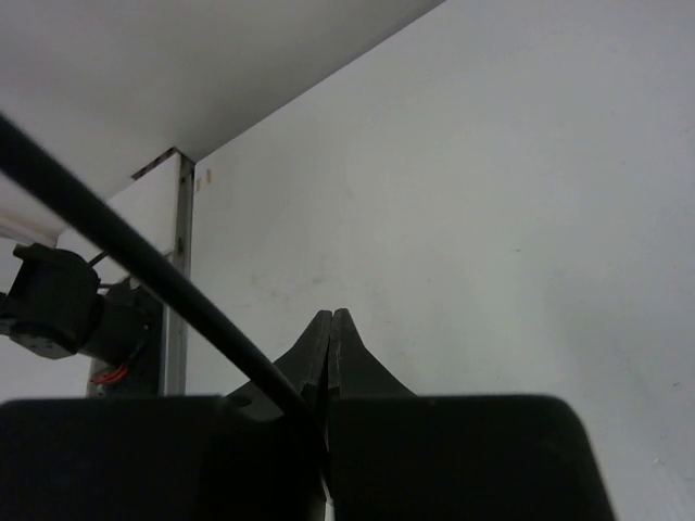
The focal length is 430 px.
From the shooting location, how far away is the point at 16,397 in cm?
55.4

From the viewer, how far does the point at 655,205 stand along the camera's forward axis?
27.2 cm

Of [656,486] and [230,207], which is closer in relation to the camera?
[656,486]

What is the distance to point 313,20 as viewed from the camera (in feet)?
1.838

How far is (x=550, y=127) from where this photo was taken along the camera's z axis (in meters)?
0.338

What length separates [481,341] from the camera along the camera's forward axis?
0.947ft

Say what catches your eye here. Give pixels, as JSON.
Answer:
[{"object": "cable", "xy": [130, 255]}]

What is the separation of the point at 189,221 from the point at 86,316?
0.609ft

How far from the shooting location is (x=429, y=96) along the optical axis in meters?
0.425

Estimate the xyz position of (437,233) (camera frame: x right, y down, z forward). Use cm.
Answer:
(7.0, -2.4, 34.6)

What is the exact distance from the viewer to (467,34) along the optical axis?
0.439m

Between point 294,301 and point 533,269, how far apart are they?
0.666 feet

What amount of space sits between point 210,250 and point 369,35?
0.369 m

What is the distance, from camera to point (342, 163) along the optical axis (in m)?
0.445

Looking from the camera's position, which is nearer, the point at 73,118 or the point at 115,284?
the point at 115,284

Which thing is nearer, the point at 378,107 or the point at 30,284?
the point at 30,284

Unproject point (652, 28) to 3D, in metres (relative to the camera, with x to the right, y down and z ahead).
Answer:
(0.236, -0.184, 0.332)

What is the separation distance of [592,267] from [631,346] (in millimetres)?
55
